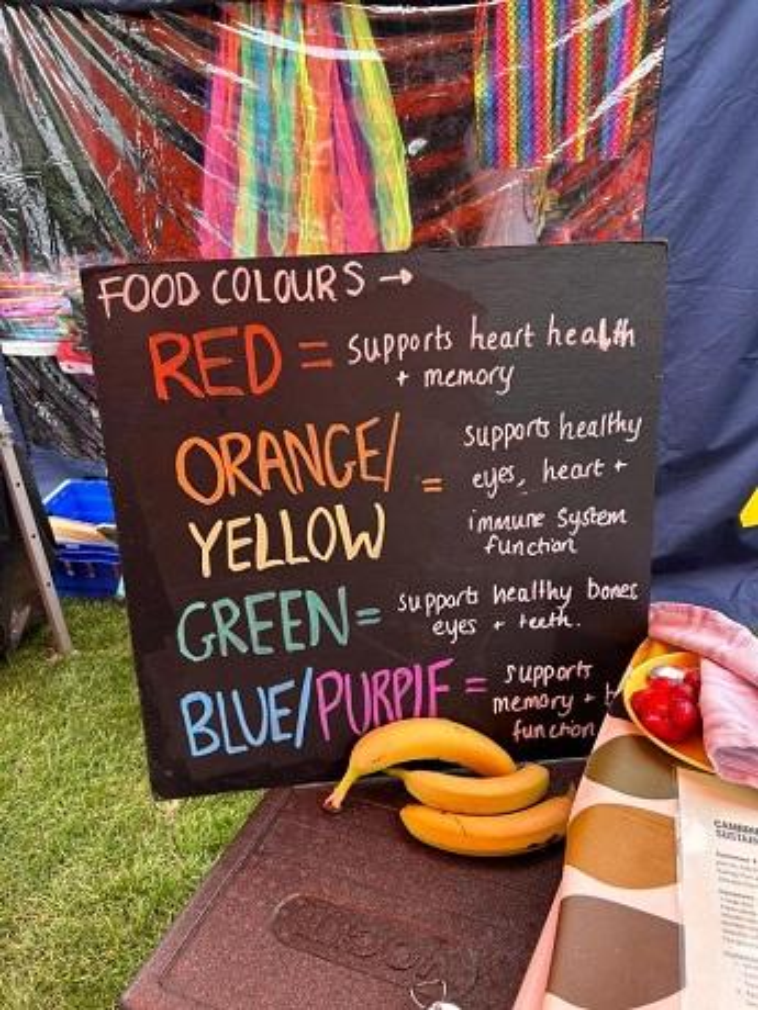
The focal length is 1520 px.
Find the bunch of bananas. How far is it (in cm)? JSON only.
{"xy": [460, 798], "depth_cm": 131.6}
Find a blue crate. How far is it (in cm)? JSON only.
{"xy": [80, 556], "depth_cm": 294.5}
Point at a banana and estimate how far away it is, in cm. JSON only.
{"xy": [420, 749], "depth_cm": 133.5}
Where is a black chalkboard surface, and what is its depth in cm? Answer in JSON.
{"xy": [379, 495], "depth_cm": 130.7}
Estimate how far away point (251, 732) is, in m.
1.349
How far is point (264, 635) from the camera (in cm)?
133.0
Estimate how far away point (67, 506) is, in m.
3.153
